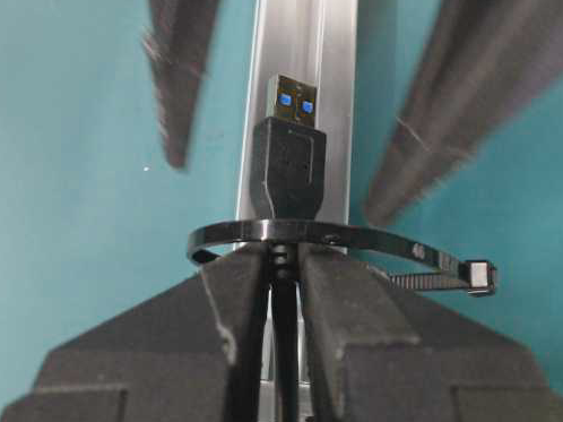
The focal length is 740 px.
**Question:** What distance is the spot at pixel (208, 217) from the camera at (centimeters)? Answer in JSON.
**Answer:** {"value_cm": 22.7}

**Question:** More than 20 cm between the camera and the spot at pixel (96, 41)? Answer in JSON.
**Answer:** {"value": true}

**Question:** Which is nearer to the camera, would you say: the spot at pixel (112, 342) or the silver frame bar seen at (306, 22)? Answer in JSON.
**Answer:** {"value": "spot at pixel (112, 342)"}

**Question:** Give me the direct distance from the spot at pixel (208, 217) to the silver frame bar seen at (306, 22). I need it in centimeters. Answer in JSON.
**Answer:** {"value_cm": 6.7}

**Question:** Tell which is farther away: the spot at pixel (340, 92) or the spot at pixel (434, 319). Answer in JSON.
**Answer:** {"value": "spot at pixel (340, 92)"}

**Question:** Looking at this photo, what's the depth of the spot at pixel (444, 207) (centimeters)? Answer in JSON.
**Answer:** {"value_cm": 24.0}

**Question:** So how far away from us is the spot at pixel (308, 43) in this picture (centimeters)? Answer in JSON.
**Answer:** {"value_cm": 22.3}

